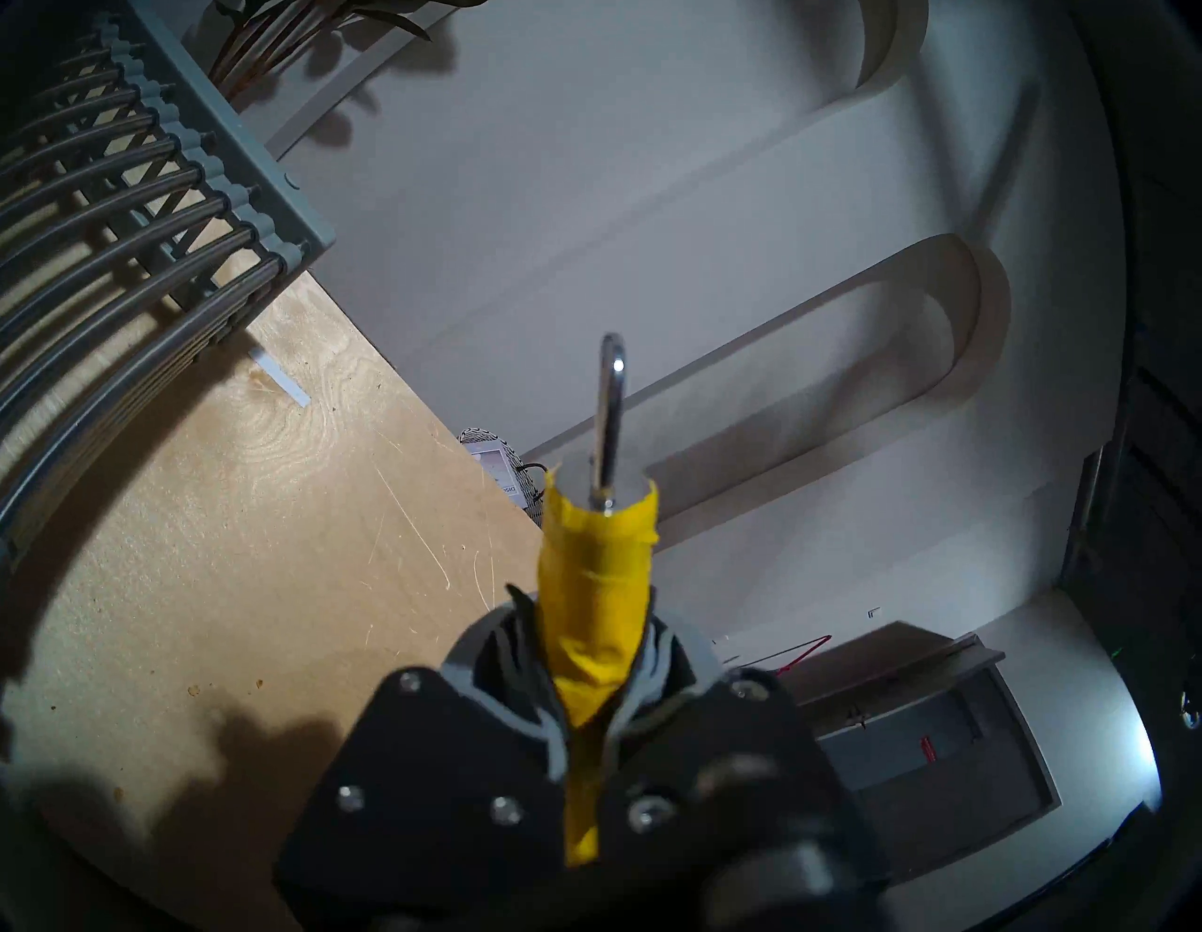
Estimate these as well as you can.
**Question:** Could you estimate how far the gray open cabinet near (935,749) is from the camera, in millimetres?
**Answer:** 3668 mm.

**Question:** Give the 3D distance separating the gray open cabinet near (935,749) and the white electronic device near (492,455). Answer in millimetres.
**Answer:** Best guess: 5095 mm.

